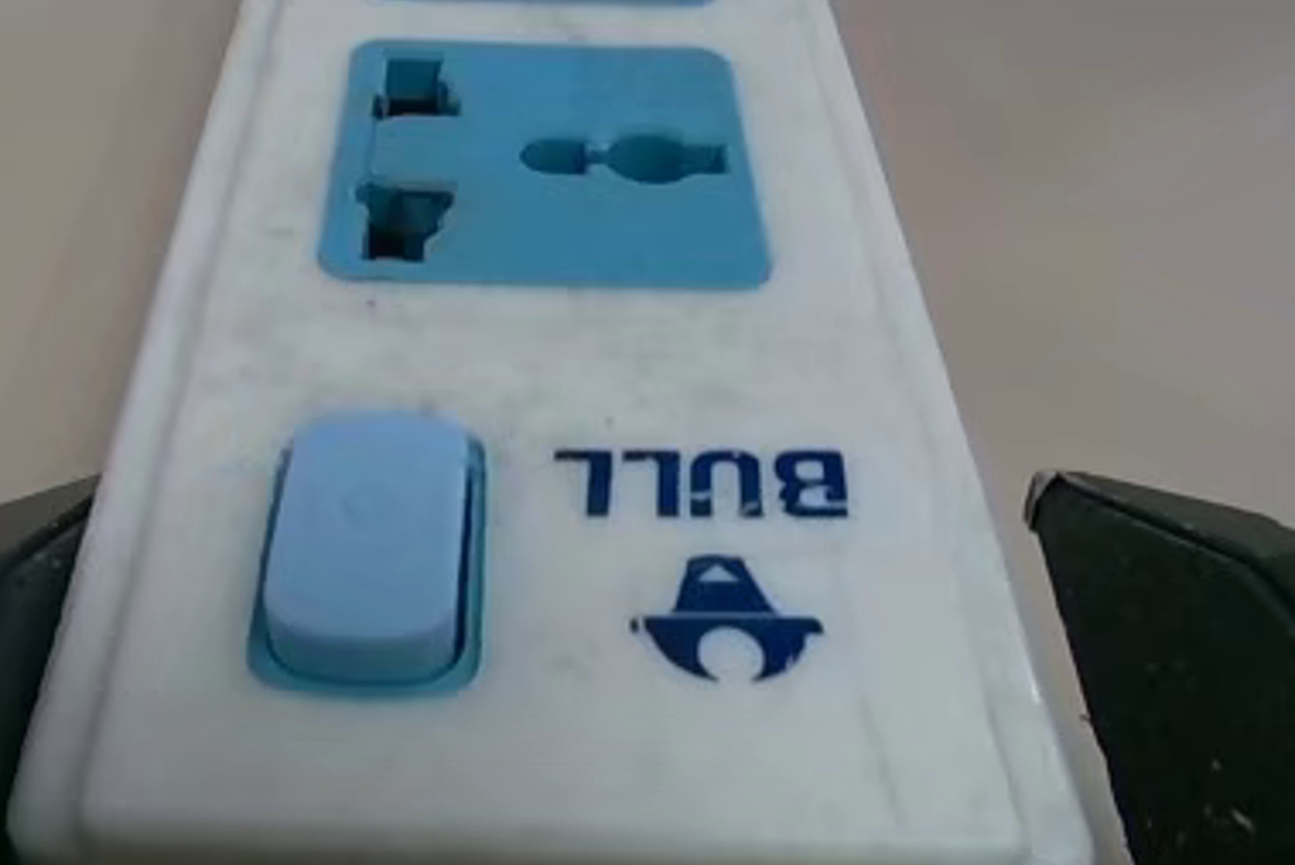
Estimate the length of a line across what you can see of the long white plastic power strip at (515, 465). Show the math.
True size ≈ 5.8 cm
Opposite edges: (71, 602), (930, 338)
Size in the image = sqrt((930 - 71)^2 + (602 - 338)^2) = 899 px
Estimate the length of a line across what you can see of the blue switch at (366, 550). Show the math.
True size ≈ 1.1 cm
Opposite edges: (271, 543), (472, 559)
Size in the image = sqrt((472 - 271)^2 + (559 - 543)^2) = 202 px
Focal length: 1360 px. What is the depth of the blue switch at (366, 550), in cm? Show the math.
Distance = focal length * true size / size in the image = 1360 * 1.1 / 202 = 7.4 cm
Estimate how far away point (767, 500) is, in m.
0.08
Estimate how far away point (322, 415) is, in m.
0.09
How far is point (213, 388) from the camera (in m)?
0.09
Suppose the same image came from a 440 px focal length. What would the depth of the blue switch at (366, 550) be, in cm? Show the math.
Distance = focal length * true size / size in the image = 440 * 1.1 / 202 = 2.4 cm
